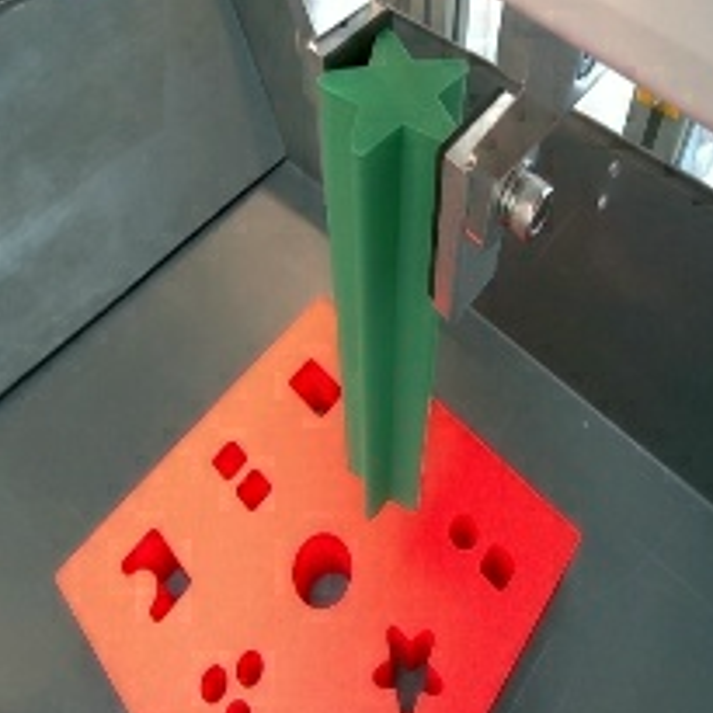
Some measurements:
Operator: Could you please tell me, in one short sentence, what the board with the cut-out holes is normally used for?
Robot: It is normally used for fitting matching shaped pieces into its holes.
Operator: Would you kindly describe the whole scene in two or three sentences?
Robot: A metal gripper is holding a long green star-shaped piece upright above a red-orange board with holes of various shapes. The board lies on a grey surface with dark panels around it. Some bright, blurry background is visible near the top.
Operator: How far back from the lens is the spot at (304, 426)? Use a full sentence.
Robot: The image puts the spot at (304, 426) at a depth of 374 millimeters.
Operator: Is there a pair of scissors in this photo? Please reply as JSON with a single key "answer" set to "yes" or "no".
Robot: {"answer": "no"}
